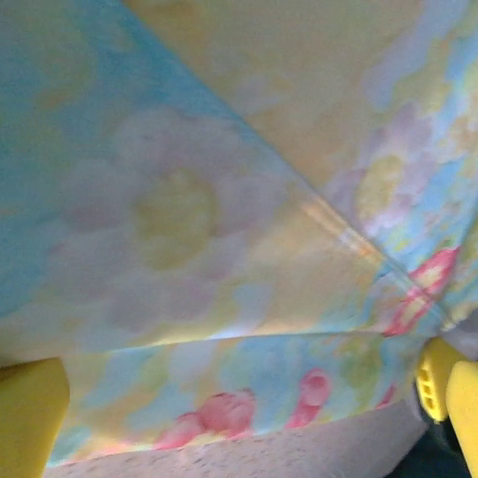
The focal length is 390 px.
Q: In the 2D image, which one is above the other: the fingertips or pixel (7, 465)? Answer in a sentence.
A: In the 2D image, the fingertips are above pixel (7, 465).
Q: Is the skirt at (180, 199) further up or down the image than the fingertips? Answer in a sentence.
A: In the image, the skirt at (180, 199) appears further up.
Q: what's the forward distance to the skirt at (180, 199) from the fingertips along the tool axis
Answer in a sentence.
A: The approach-axis offset between the TCP and the skirt at (180, 199) is 2.0 cm.
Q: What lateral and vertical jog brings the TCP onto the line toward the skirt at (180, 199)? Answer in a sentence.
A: You point straight at the skirt at (180, 199) after moving 1.8 cm left and 3.8 cm up.
